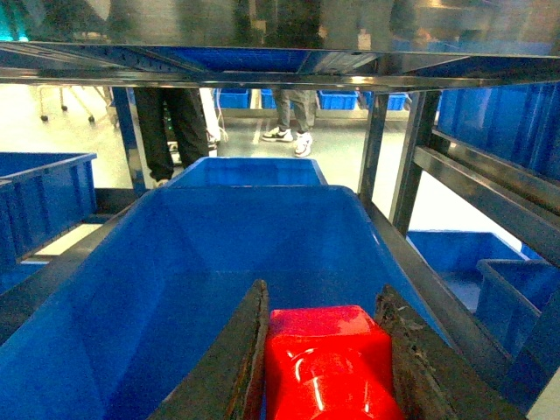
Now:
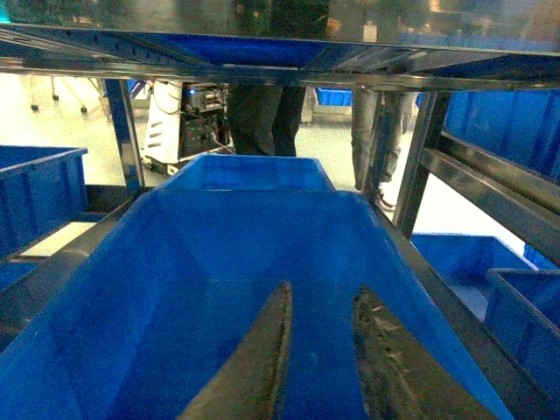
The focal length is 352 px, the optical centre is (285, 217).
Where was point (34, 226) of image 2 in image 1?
[47, 226]
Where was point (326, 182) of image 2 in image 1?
[321, 179]
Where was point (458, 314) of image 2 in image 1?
[443, 298]
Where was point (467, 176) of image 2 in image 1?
[457, 172]
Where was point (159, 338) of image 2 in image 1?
[164, 322]
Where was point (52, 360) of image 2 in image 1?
[69, 328]
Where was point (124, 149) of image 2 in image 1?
[131, 154]
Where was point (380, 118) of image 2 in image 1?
[373, 120]
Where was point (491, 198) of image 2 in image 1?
[478, 192]
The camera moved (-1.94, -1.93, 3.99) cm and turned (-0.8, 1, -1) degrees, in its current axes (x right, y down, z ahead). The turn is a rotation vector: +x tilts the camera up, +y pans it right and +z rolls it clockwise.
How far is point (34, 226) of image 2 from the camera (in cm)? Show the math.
Match in image 1: (47, 226)
Lens distortion: small
With the camera's turn undone = (47, 226) rotated by (0.8, -1, 1) degrees = (38, 217)
Shift in y = 217 − 226 = -9 px, too small to triangulate
Estimated depth ≈ 79.8 cm
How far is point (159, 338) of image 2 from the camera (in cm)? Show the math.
Match in image 1: (164, 322)
Lens distortion: small
With the camera's turn undone = (164, 322) rotated by (0.8, -1, 1) degrees = (156, 315)
Shift in y = 315 − 338 = -23 px
Pixels from centre = 315 − 217 = 98 px
Depth = (focal length × move down − pixels from centre × move ahead) / shift = (352 × (-1.93) − 98 × 3.99) / (-23) = (-679.36 − 391.02) / (-23) = -1070.38 / (-23) = 46.5 cm
